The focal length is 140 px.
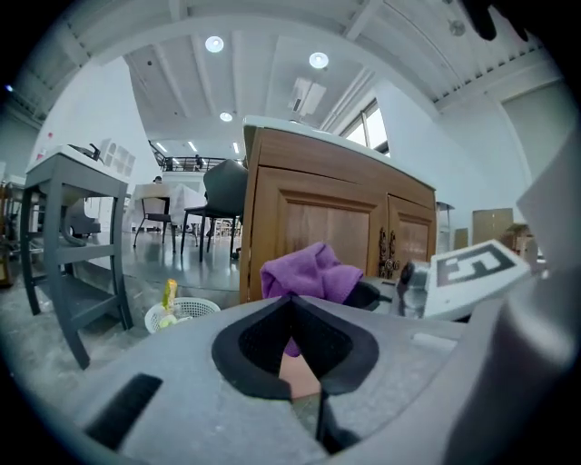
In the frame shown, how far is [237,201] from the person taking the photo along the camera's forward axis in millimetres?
1172

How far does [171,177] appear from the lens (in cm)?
465.4

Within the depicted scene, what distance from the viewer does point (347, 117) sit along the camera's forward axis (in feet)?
12.39

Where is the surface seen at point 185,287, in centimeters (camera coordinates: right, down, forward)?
(-46.2, 25.4, 49.2)

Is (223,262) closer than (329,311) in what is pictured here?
No

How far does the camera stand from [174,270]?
2.156 ft

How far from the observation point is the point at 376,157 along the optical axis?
0.26 meters

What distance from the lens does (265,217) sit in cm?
20.2

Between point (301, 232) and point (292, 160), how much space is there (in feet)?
0.40

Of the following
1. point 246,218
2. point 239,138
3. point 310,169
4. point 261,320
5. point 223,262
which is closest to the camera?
point 261,320

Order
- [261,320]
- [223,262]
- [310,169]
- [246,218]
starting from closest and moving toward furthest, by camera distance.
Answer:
[261,320] → [246,218] → [310,169] → [223,262]

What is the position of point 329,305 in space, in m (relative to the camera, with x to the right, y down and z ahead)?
(0.028, 0.054, 0.089)

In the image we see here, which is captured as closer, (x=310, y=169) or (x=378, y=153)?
(x=310, y=169)

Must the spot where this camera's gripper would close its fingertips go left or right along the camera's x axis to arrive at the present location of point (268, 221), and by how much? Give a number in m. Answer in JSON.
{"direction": "left", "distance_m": 0.041}

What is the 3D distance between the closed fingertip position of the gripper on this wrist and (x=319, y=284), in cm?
2.6

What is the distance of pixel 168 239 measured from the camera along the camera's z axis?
5.590 feet

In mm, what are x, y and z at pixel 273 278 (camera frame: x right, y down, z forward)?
(-19, 53, 145)

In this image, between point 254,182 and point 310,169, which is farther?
point 310,169

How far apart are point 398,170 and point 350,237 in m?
0.23

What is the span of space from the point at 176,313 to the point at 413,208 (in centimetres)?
87.0

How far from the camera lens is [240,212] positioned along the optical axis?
1264 mm

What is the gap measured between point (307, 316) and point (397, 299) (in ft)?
0.27

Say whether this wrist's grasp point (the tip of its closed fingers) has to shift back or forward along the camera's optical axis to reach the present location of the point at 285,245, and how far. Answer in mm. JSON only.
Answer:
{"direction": "forward", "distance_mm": 104}

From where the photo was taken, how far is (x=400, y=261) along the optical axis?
0.930 ft

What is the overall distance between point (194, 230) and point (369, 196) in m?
2.24

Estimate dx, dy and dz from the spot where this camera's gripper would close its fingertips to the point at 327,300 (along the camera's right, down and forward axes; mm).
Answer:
(29, 18, 19)

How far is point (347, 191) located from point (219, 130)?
695.2 cm
